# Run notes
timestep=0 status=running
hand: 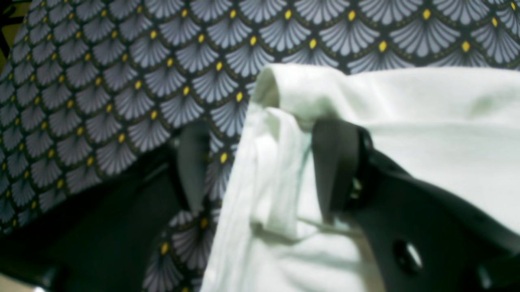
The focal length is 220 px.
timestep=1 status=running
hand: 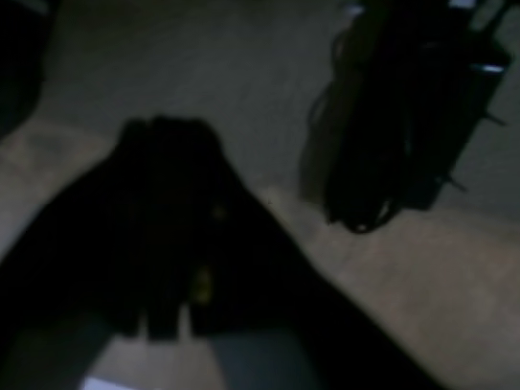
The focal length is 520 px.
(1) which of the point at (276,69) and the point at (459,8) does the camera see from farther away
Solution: point at (276,69)
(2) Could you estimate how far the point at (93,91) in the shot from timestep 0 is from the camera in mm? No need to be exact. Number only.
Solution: 182
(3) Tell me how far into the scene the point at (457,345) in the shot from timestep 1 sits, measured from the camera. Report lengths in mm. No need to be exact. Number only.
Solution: 941
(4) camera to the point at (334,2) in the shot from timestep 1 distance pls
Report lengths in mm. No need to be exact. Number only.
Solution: 633
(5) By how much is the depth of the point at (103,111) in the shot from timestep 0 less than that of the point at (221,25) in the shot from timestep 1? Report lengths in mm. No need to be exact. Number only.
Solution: 473
